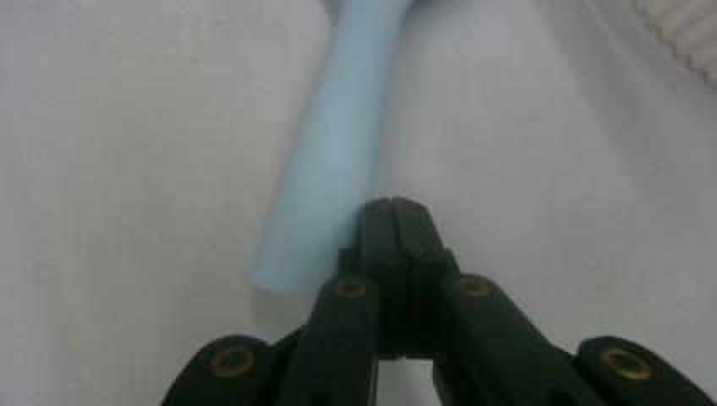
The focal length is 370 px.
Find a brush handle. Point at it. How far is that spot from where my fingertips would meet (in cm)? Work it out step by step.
Where the fingertips would meet: at (386, 224), depth ~ 11.2 cm
Brush handle: at (325, 190), depth ~ 9.0 cm
Forward = object depth - fingertip depth = 9.0 - 11.2 = -2.2 cm
Right of the fingertips ~ -1.7 cm
Down from the fingertips ~ -1.0 cm
Straight-line distance = sqrt(forward**2 + right**2 + down**2) = sqrt((-2.2)**2 + (-1.7)**2 + (-1.0)**2) = 3.0 cm
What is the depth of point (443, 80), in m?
0.137
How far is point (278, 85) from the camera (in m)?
0.133
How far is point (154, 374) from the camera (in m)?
0.113
